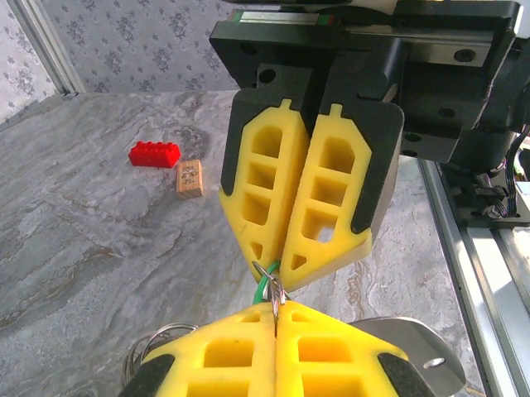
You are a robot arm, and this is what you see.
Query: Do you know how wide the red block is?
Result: Approx. 36 mm.
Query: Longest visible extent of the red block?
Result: Approx. 68 mm.
